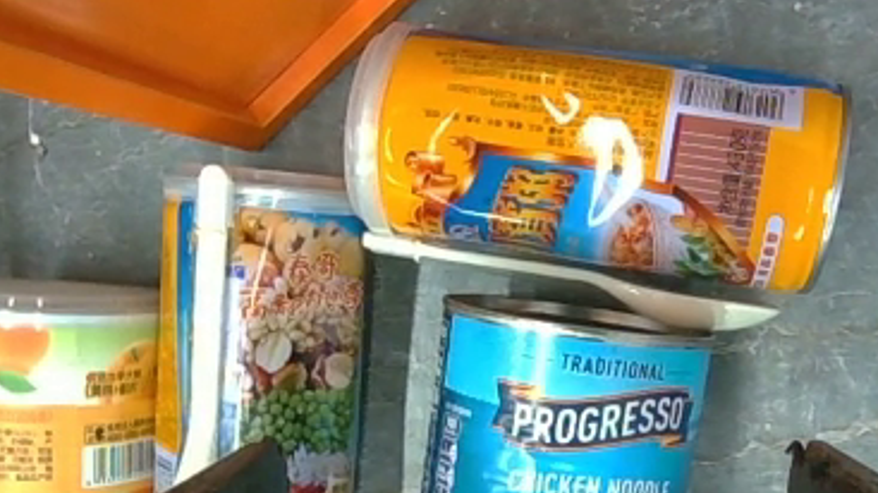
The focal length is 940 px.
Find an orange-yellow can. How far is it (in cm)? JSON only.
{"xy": [697, 173], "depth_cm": 26.3}
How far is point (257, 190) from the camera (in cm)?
27.8
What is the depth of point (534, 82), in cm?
26.8
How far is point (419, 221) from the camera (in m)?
0.286
